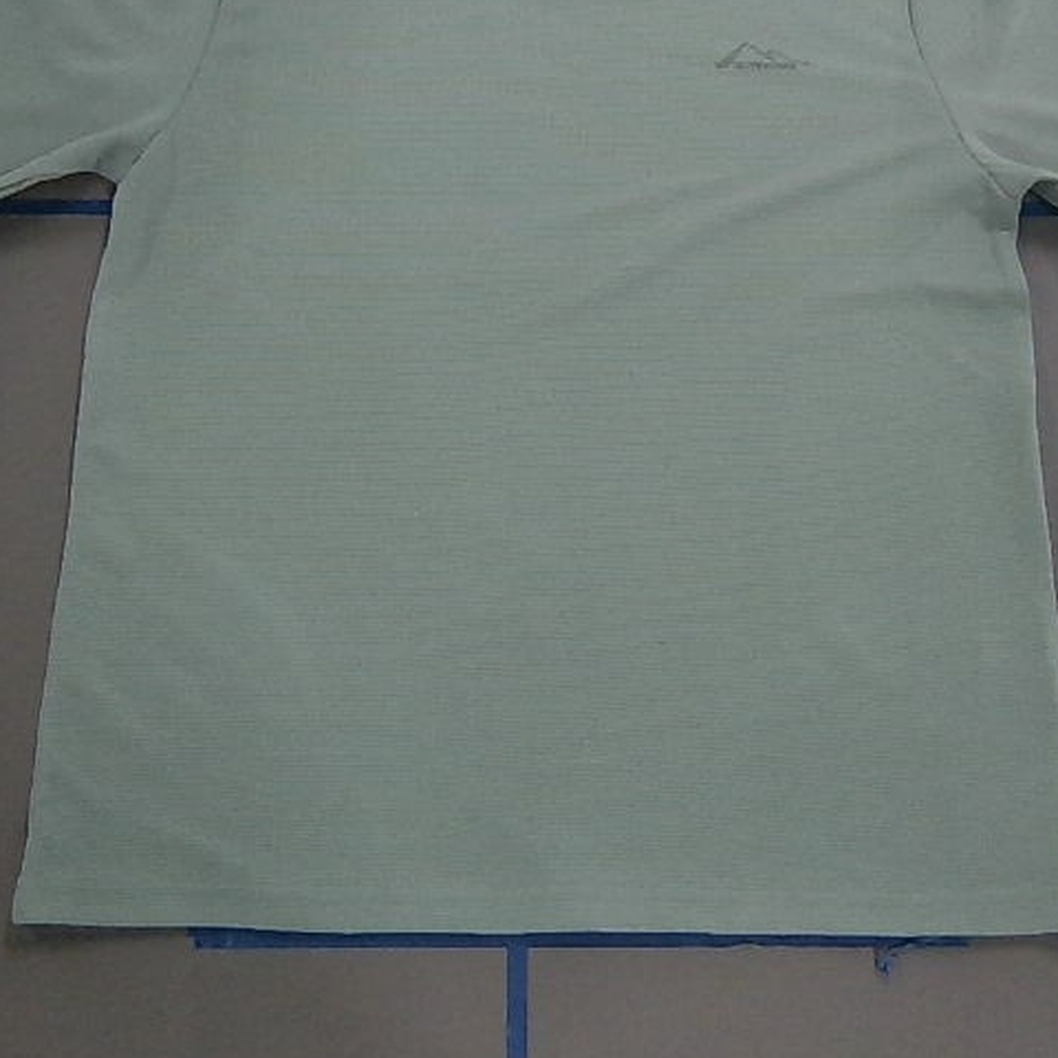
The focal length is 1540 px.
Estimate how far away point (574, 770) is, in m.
0.785
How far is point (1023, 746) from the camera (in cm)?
78.6
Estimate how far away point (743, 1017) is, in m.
0.744
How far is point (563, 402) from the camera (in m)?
0.857
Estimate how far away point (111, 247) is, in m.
0.876
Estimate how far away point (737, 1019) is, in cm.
74.3
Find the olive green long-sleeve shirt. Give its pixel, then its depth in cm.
(558, 428), 85.2 cm
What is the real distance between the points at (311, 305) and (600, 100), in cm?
21.3
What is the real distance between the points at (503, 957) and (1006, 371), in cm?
41.3
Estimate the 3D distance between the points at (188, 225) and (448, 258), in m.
0.152
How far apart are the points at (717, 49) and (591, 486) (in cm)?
28.8
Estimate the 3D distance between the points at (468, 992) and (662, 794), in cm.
13.5
